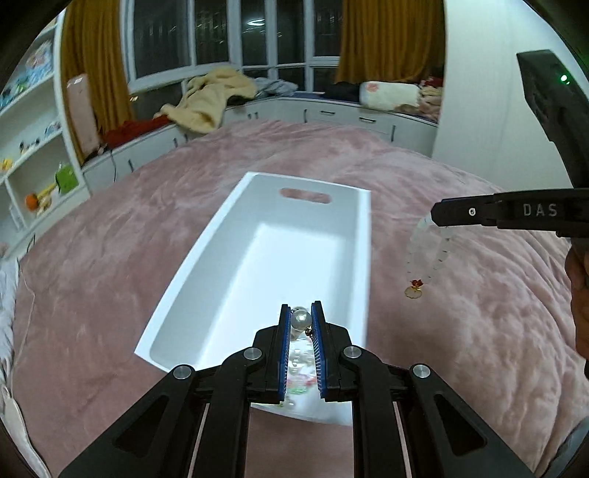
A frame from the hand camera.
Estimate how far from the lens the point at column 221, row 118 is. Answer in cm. Close to 137.2 centimetres.
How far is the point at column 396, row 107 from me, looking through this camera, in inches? Close to 49.0 inches.
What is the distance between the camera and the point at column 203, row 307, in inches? 9.6 inches.
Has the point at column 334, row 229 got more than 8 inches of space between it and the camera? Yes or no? yes
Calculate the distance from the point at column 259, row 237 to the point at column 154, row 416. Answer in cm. They're about 34.2 centimetres apart.
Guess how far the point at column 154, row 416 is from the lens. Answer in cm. Close to 4.5 centimetres.
